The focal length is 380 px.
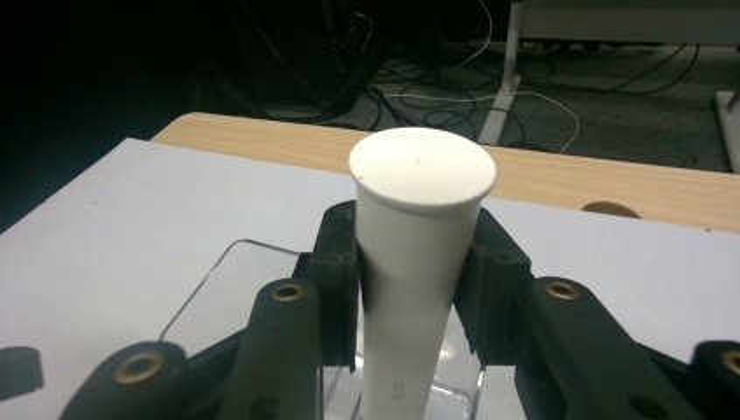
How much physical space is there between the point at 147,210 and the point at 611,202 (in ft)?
1.415

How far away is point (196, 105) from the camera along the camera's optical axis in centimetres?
136.1

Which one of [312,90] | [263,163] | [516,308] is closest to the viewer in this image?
[516,308]

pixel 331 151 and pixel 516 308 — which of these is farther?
pixel 331 151

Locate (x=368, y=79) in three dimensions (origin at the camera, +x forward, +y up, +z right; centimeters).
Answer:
(175.8, 60.3, -0.8)

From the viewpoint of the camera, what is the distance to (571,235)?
0.930 ft

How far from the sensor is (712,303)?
23.4 cm

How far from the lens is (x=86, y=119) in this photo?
103.1 centimetres

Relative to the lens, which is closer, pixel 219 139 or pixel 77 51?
pixel 219 139

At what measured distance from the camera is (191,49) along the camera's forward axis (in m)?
1.290

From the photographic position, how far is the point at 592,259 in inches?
10.49

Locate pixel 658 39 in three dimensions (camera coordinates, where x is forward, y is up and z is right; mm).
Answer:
(1196, 541, 916)

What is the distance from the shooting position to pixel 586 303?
6.6cm

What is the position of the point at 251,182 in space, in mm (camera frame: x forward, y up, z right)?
(383, 27, -120)

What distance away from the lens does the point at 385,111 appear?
1599 millimetres

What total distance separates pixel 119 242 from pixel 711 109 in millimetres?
1755

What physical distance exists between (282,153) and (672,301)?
381 mm

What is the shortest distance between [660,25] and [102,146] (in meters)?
1.718

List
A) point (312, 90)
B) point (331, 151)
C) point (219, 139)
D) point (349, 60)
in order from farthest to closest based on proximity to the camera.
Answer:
point (349, 60) → point (312, 90) → point (219, 139) → point (331, 151)

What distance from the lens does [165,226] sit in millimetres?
355

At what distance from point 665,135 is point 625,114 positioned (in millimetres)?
156

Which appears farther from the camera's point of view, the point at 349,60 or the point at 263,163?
the point at 349,60

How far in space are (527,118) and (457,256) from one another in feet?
4.940
